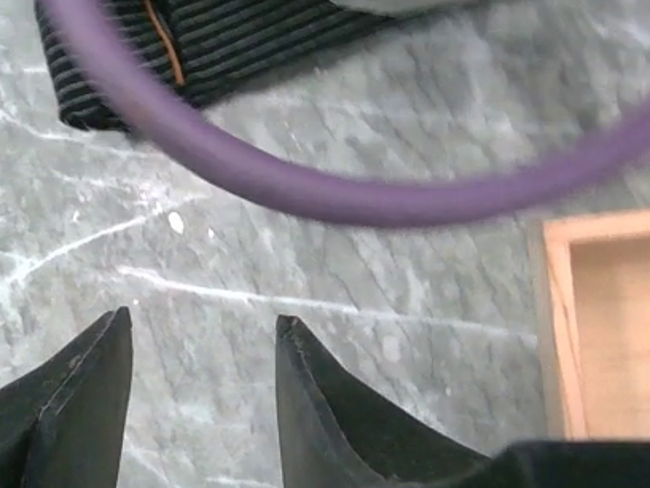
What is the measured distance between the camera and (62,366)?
105mm

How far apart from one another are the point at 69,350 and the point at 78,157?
19.1 centimetres

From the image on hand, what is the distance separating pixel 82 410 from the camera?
0.094 metres

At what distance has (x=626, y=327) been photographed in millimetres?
252

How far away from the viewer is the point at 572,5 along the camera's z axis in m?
0.255

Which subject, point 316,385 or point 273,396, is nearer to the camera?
point 316,385

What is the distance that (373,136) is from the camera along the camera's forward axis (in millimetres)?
267

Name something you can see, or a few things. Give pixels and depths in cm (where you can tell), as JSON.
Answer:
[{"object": "purple cable", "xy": [399, 192]}, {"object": "underwear", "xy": [239, 8], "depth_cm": 25.8}]

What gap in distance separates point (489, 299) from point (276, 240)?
8.2 centimetres

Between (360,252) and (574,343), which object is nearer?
(574,343)

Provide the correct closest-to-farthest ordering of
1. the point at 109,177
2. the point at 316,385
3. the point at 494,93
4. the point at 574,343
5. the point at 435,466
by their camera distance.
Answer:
the point at 435,466 → the point at 316,385 → the point at 574,343 → the point at 494,93 → the point at 109,177

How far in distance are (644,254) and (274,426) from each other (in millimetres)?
147

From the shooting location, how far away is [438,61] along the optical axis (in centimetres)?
26.3

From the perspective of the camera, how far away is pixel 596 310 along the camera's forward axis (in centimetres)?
25.3

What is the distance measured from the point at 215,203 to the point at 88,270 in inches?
2.52

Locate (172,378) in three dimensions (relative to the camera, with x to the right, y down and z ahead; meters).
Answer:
(-0.064, 0.056, 0.282)

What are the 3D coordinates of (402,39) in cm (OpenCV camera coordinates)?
(2.8, -7.6, 26.4)

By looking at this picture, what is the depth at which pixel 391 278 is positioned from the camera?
0.267 m
